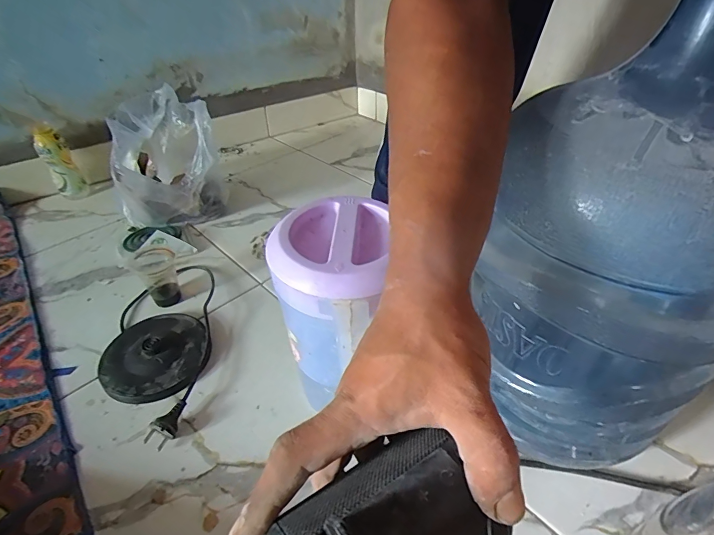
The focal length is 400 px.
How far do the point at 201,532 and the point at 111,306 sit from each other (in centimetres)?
43.4

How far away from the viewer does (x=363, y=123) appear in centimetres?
127.9

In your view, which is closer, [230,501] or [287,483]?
[287,483]

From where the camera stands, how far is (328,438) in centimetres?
19.2

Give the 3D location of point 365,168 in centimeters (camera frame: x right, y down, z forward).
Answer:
(2.3, -25.9, 105.0)

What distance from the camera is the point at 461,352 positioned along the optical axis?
19.0 centimetres

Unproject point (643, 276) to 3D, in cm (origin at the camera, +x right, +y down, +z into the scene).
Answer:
(19.4, 0.6, 27.0)

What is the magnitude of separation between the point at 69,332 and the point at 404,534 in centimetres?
68.5

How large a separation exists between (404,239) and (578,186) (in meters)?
0.143

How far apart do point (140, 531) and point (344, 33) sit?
1.231 m

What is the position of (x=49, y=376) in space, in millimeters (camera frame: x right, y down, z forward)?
(-452, 160, 587)

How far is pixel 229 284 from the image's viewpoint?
718 millimetres

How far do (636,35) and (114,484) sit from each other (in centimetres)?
109.9

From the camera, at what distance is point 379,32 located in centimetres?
117.3

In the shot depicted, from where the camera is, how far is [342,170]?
3.453ft

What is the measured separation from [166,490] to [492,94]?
20.50 inches

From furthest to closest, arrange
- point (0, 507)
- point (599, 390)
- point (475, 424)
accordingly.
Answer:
1. point (0, 507)
2. point (599, 390)
3. point (475, 424)

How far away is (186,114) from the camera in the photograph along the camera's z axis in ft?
2.519

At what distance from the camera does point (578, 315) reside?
351 mm

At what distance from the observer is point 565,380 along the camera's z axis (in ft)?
1.221

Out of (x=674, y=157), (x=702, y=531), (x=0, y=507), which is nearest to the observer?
(x=674, y=157)

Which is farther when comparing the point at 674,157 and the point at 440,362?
the point at 674,157

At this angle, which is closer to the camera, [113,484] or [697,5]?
[697,5]
